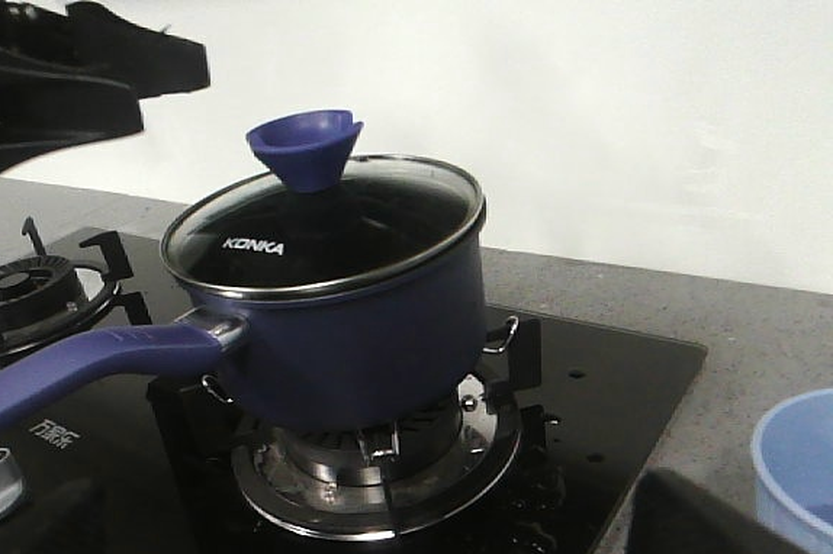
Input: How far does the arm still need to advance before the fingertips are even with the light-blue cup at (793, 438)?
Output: Roughly 14 cm.
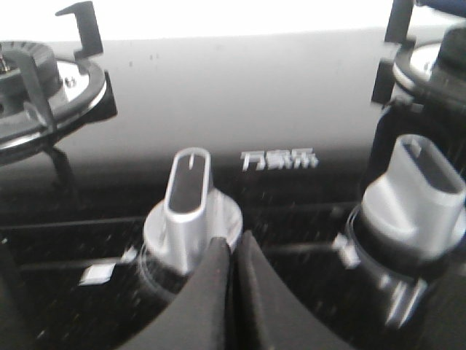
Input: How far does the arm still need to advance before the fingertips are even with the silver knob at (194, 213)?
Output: Roughly 2 cm.
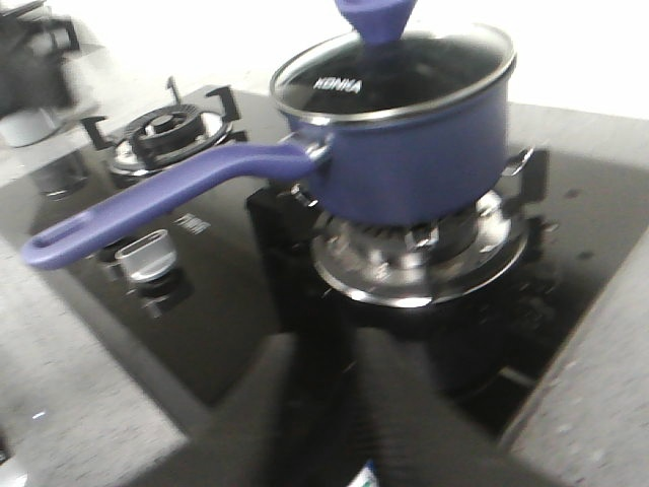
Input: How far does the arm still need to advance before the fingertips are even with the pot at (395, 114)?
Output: Roughly 20 cm.
